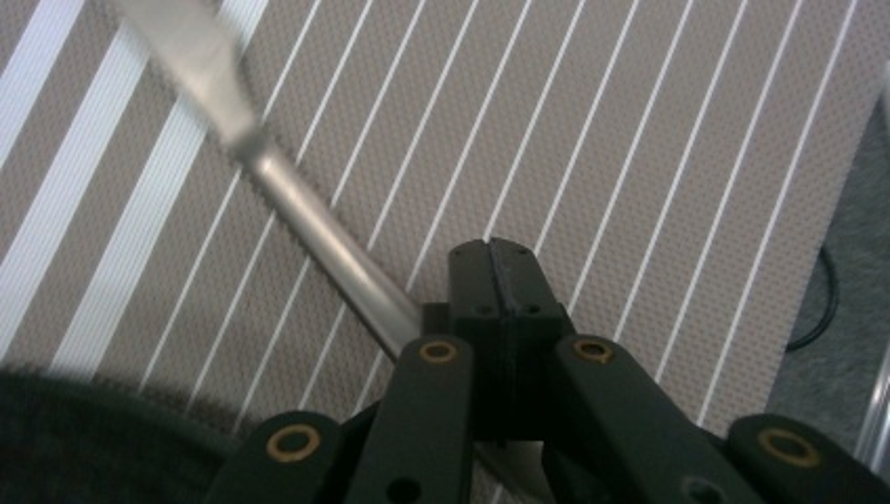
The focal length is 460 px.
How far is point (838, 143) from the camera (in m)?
0.116
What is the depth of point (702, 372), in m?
0.112
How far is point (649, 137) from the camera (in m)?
0.116
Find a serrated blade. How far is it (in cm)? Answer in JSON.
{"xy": [194, 47], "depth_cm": 11.8}
